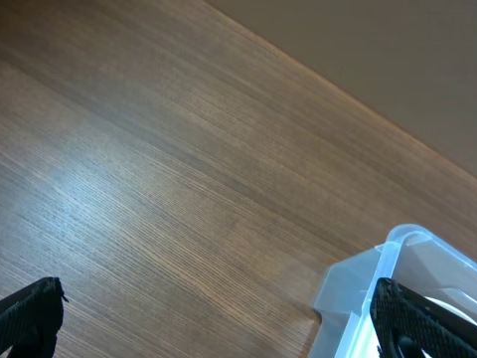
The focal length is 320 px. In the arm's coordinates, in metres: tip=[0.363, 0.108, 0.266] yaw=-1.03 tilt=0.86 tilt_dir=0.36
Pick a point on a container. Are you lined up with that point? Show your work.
Container: at (413, 259)
Where the gripper would land if it went straight down: (166, 304)
Error right in the image ≈ 0.225 m
Error up in the image ≈ 0.041 m
Image right, in the arm's axes = (cos(yaw), sin(yaw)) = (cos(-1.03), sin(-1.03)) = (0.515, -0.857)
Image up, in the arm's axes = (-sin(yaw), cos(yaw)) = (0.857, 0.515)
Move = error right × image right + error up × image up = 0.225 × (0.515, -0.857) + 0.041 × (0.857, 0.515) = (0.151, -0.172) m
New position = tip + move = (0.363, 0.108) + (0.151, -0.172) = (0.514, -0.064) m
Length of the move = √(0.151² + (-0.172)²) = 0.229 m
Lined up (within 0.02 m)? 0.229 ≥ 0.02, so no
